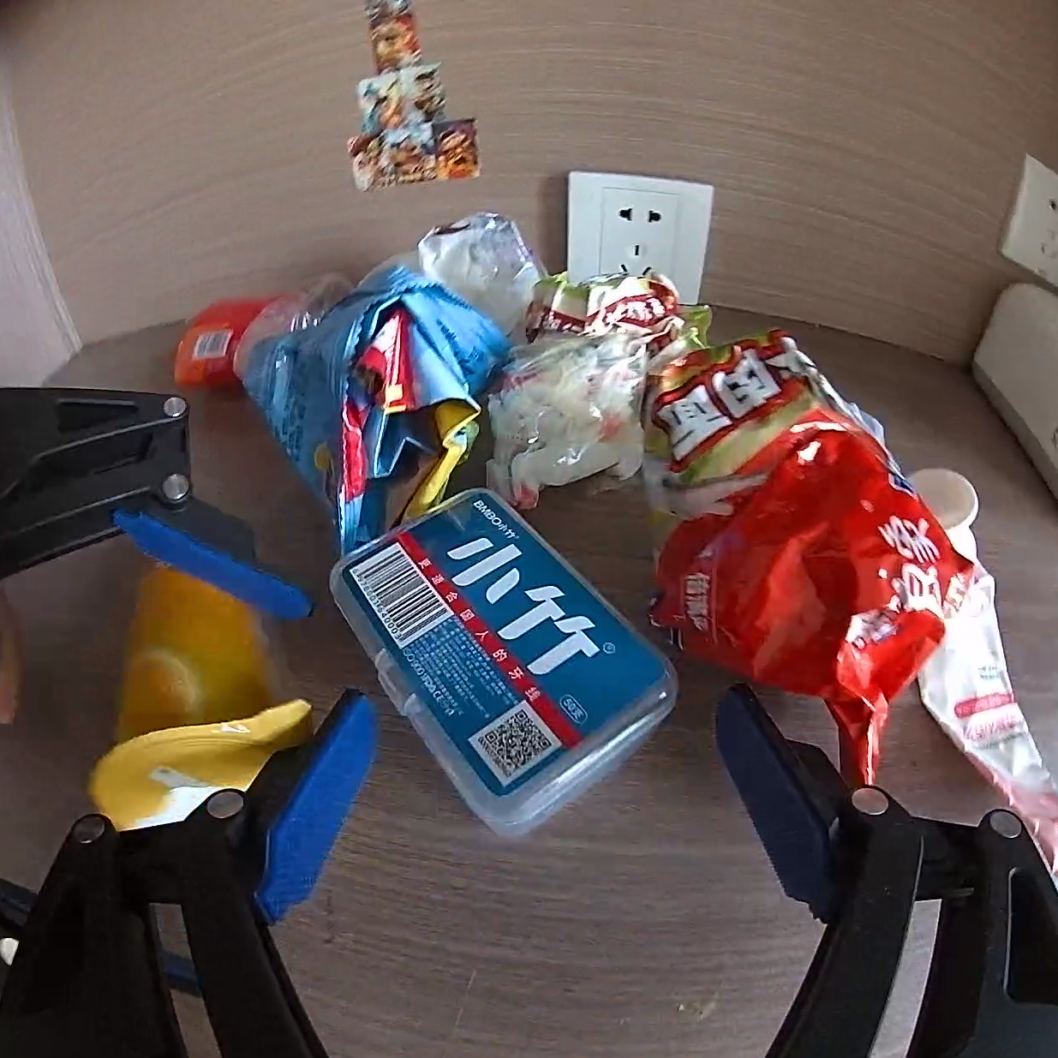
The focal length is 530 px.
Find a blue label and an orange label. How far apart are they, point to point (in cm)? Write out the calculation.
Blue label: pixel (504, 652), depth: about 12.0 cm
Orange label: pixel (213, 350), depth: about 22.3 cm
Offset in the image plane: about 21.4 cm
Depth offset = 22.3 - 12.0 = 10.3 cm
Distance = sqrt(offset in the image plane^2 + depth offset^2) = sqrt(21.4^2 + 10.3^2) = 23.7 cm
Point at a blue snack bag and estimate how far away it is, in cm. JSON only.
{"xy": [376, 385], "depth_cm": 12.6}
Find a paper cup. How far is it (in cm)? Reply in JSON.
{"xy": [945, 500], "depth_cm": 13.1}
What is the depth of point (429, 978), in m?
0.094
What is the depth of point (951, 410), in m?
0.246
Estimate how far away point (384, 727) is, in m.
0.137
